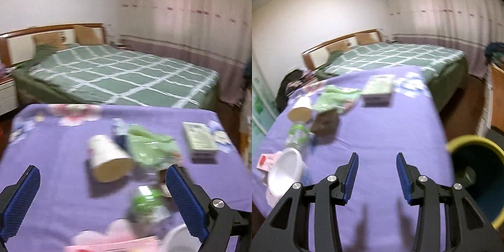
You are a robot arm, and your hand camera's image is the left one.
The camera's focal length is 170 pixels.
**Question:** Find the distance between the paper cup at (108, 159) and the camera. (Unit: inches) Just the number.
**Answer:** 11.6

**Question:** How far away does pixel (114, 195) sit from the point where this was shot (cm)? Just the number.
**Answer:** 29.9

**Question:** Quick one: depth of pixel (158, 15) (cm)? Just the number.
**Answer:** 273.4

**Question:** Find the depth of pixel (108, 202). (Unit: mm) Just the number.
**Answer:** 283

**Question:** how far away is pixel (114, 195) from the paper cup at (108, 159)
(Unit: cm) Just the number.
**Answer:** 7.0

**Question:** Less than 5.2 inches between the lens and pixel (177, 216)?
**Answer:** nope

